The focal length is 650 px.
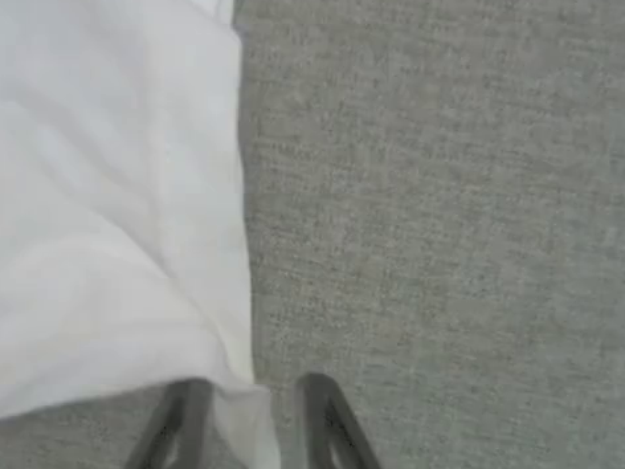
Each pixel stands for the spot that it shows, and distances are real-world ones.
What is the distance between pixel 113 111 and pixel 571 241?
0.304 feet

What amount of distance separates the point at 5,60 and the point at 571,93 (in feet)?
0.361

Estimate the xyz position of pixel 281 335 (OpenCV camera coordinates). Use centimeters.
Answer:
(-0.6, 2.1, 13.6)

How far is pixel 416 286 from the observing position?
0.137 meters

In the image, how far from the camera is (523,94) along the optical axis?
139 millimetres

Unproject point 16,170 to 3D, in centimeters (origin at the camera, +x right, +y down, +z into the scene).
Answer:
(-5.6, -1.2, 12.1)

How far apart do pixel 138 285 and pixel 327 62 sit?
58 millimetres

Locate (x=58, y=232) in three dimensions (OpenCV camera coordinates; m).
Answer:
(-0.048, -0.001, 0.120)

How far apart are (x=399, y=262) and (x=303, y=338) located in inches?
0.97

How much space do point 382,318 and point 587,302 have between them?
0.040m

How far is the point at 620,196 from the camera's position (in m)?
0.139

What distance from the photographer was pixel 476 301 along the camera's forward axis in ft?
0.447

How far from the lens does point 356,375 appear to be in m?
0.136

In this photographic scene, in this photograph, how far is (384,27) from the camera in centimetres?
13.9

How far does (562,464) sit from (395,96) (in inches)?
3.24

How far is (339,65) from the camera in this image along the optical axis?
5.43 inches

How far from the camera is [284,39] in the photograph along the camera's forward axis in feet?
0.453

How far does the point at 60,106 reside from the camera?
0.407 ft
